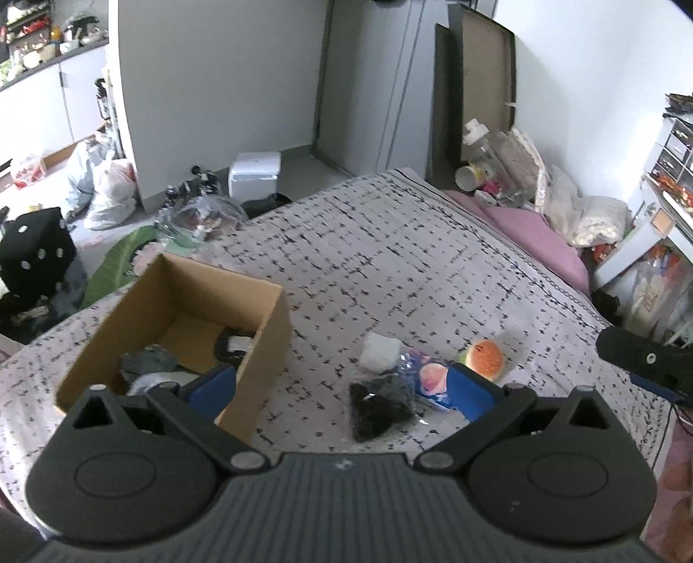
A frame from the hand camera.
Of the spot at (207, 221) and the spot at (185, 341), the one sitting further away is the spot at (207, 221).
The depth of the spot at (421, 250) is 19 inches.
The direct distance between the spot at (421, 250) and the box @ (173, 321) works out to 14 inches.
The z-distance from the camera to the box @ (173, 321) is 14 inches.
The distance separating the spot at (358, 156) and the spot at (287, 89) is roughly 18 inches.
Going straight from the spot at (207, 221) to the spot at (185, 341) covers 32 inches.
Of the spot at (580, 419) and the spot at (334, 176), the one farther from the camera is the spot at (334, 176).
